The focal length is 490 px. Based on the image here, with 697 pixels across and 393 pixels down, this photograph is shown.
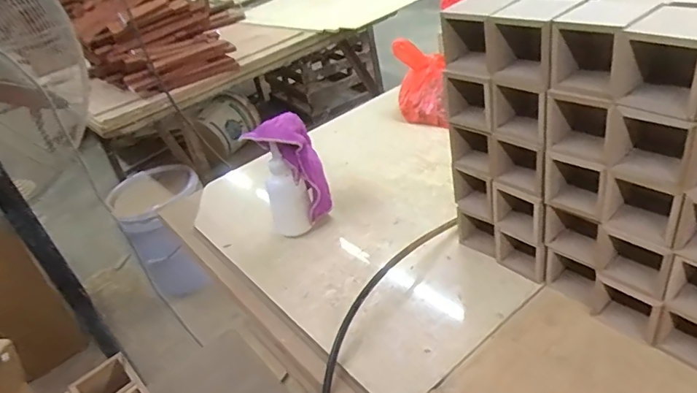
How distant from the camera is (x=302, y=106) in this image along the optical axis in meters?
2.723

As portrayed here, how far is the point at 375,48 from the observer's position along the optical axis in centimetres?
218.1

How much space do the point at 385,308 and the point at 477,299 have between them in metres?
0.108

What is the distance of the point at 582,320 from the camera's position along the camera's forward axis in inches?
20.48

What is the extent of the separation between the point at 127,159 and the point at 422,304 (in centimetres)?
253.2

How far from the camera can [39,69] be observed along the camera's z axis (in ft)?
5.923

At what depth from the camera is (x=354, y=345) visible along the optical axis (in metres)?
0.546

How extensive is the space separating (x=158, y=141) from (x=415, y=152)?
1.924 m

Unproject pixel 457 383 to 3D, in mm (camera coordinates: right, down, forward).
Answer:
(108, 185, 490)

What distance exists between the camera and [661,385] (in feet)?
1.476

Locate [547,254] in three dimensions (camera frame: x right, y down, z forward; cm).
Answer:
(21.9, 6.4, 54.5)

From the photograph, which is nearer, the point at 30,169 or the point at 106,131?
the point at 30,169

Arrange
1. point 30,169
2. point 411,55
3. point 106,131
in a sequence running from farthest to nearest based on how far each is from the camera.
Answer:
point 106,131 > point 30,169 > point 411,55

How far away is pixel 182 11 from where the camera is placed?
1.599 m

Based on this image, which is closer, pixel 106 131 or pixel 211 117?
pixel 106 131

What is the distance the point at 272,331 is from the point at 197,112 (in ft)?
6.035

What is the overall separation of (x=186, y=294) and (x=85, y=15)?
0.934m

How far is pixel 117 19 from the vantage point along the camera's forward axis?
55.23 inches

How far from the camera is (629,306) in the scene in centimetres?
52.0

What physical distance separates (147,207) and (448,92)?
122.3cm

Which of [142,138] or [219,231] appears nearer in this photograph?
[219,231]

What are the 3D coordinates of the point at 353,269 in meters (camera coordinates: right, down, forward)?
(0.006, 0.097, 0.652)

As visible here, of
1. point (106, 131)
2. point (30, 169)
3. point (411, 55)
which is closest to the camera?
point (411, 55)
